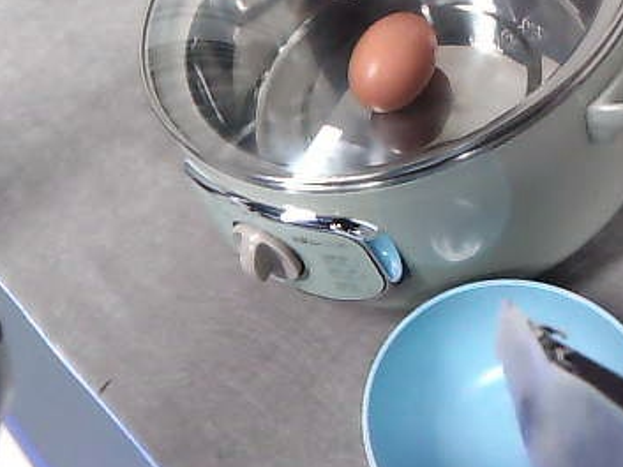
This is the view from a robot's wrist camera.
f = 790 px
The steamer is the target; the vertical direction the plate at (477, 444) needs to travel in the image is up.
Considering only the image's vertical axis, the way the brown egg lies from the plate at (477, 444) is up.
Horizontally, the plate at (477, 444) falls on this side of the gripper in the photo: right
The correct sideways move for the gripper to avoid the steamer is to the left.
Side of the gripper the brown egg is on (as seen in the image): right
